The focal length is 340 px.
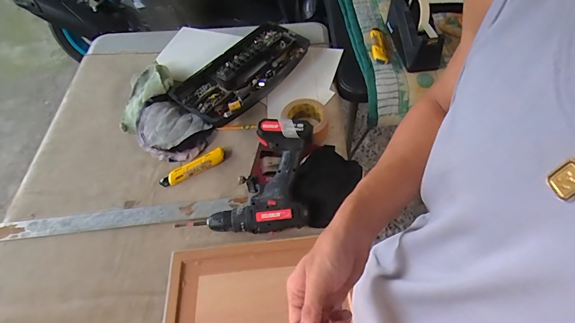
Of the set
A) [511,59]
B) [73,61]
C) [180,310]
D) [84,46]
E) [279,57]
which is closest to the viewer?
[511,59]

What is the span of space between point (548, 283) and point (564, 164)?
0.059m

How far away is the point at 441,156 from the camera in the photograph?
256 millimetres

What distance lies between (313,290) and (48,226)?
0.612 m

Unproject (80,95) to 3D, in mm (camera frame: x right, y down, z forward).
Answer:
(-526, -169, 864)

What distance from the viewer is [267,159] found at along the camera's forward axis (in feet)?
2.441

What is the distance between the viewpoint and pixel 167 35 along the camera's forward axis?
1.101m

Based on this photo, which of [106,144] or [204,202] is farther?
[106,144]

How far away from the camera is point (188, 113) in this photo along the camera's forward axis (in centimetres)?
80.6

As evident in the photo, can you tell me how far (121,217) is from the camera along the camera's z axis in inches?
26.51

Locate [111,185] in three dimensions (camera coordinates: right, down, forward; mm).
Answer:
(-376, 51, 725)

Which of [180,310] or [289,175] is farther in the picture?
[289,175]

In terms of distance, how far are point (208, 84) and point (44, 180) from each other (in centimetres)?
42.5

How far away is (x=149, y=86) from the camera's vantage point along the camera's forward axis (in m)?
0.818

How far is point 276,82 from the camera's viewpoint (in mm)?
854

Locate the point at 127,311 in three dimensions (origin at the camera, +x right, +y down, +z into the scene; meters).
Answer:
(-0.272, 0.255, 0.576)

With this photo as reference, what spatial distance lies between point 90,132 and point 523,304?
0.852 m

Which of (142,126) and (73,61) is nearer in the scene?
(142,126)

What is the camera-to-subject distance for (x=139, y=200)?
2.290 ft

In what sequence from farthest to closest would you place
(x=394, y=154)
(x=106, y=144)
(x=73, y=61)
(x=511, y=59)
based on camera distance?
(x=73, y=61)
(x=106, y=144)
(x=394, y=154)
(x=511, y=59)

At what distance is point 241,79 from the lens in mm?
845

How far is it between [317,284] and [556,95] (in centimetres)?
23.6

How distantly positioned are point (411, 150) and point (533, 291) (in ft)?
0.730
